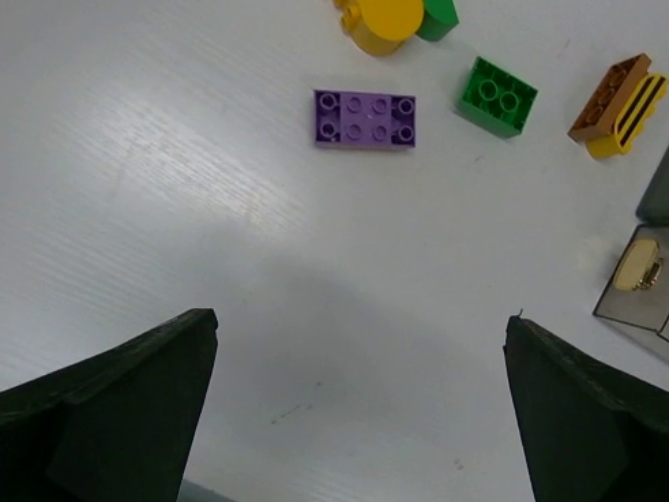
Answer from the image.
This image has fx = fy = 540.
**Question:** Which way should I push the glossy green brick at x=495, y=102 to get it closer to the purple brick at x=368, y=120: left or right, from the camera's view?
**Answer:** left

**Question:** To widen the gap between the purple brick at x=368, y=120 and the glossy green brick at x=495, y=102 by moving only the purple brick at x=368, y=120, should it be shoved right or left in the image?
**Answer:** left

